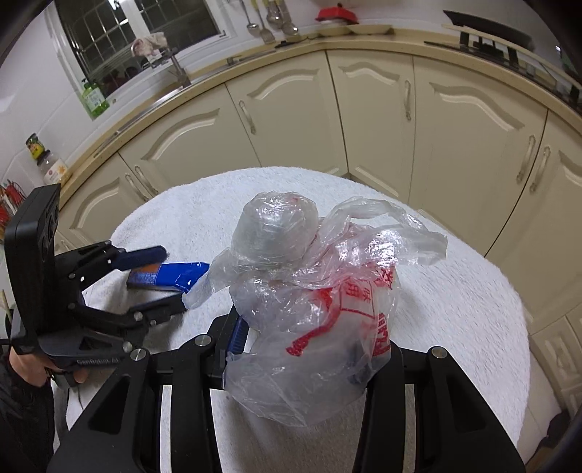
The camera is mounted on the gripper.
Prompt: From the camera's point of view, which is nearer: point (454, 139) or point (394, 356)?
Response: point (394, 356)

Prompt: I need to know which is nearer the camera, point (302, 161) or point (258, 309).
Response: point (258, 309)

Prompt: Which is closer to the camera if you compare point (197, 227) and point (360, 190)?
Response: point (360, 190)

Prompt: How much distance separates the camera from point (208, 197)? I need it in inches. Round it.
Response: 9 inches

